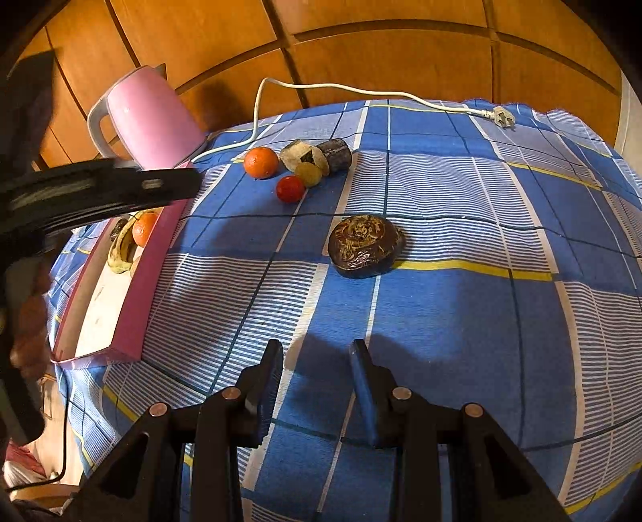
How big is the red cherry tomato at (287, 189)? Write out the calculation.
Real span: about 2.6 cm
Endpoints: (275, 189), (305, 189)
Apparent span = 305 - 275 = 30 px
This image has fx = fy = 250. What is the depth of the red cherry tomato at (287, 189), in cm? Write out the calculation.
Depth = focal length * real span / apparent span = 250 * 2.6 / 30 = 21.7 cm
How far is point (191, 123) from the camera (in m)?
0.358
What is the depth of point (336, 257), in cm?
14.9
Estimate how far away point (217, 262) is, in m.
0.194
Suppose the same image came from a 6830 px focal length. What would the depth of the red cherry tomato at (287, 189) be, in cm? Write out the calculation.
Depth = focal length * real span / apparent span = 6830 * 2.6 / 30 = 591.9 cm
